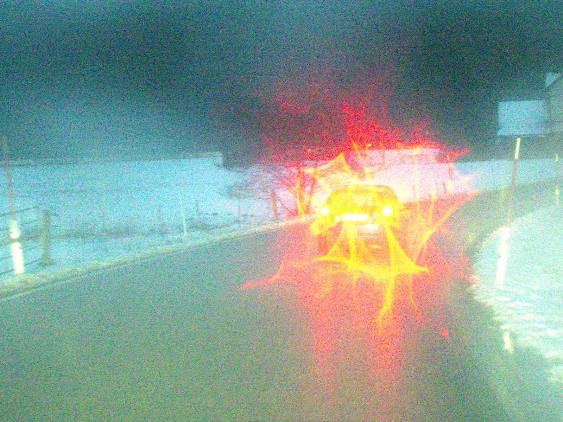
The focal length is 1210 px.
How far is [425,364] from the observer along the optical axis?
1066 cm

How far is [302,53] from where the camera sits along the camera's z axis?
2662 inches

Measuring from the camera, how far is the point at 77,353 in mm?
10872

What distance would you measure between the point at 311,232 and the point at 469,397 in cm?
1523

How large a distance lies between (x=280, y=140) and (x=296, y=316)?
169 feet

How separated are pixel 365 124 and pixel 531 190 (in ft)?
163

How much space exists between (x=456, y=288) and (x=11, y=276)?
6911 millimetres

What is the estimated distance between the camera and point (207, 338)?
12.2 meters

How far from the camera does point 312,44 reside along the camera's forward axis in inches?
2659

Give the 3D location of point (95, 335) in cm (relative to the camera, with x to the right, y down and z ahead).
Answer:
(-190, 126, 1229)

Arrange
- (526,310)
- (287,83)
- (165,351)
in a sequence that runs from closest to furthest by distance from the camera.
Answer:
(165,351), (526,310), (287,83)

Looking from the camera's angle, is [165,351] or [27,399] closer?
[27,399]

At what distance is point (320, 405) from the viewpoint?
8.52 meters

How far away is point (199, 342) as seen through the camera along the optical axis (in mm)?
11621

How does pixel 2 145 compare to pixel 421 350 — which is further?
pixel 2 145

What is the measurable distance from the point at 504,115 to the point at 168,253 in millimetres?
10053

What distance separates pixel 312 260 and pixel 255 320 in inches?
402

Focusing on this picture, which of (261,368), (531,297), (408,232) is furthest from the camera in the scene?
(408,232)

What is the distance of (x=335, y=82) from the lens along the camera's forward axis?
222ft

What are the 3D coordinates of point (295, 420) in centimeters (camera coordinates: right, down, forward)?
(9, 138, 804)

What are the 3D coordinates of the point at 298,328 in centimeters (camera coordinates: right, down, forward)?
(19, 128, 1323)

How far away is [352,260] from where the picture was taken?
24.2m

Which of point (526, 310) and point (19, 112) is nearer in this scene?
point (526, 310)
